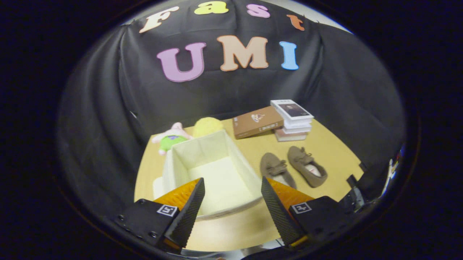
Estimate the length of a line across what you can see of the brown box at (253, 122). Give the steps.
Real size ≈ 26.3 cm
Opposite edges: (233, 129), (280, 114)
Size in pixels = √((280 − 233)² + (129 − 114)²) = 49 px
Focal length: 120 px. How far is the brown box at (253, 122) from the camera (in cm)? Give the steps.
Depth = focal length × real size ÷ size in pixels = 120 × 26.3 ÷ 49 = 64.4 cm
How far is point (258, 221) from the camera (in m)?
0.265
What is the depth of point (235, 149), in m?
0.333
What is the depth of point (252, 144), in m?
0.566
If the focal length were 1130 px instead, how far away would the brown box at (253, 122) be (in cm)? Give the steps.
Depth = focal length × real size ÷ size in pixels = 1130 × 26.3 ÷ 49 = 606.5 cm
